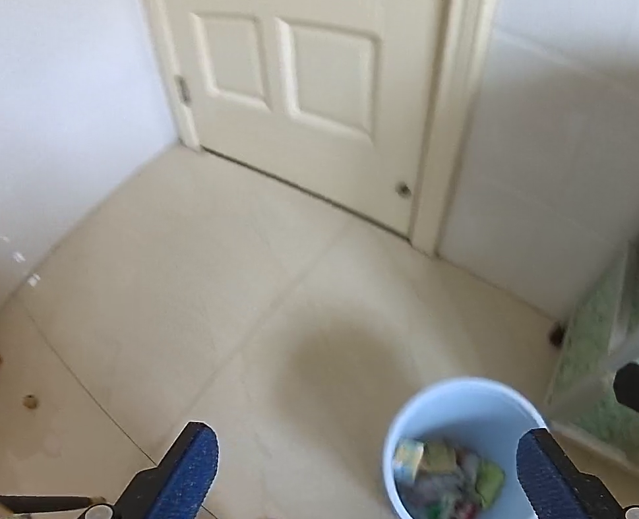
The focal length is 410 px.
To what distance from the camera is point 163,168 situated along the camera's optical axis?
52.52 inches

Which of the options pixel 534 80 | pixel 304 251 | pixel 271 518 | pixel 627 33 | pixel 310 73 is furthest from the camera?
pixel 304 251

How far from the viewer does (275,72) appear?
95.3cm

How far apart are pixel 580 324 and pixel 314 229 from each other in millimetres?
699

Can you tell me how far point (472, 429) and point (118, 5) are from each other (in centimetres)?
138.8

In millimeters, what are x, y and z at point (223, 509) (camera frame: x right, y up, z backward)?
(-203, -484, -715)

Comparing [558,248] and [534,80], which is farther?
[558,248]

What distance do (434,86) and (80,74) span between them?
3.154ft

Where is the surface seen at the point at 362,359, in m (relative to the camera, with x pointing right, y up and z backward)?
(0.092, -0.216, -0.898)

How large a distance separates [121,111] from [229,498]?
44.75 inches

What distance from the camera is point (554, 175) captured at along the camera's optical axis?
0.67 meters

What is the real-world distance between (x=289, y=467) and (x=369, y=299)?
429mm

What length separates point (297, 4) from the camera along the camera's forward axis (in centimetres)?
76.6

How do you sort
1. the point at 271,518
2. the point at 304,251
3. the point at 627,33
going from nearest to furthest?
the point at 627,33 < the point at 271,518 < the point at 304,251

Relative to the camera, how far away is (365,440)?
0.79 metres

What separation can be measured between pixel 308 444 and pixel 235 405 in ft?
0.58

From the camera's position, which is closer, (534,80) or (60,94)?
(534,80)

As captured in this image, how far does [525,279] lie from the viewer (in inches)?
35.05

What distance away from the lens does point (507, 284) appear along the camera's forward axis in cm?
94.4

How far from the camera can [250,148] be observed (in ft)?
4.06

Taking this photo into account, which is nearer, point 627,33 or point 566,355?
point 627,33

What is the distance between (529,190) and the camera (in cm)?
72.9

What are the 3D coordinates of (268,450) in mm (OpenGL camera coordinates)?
(-110, -381, -787)
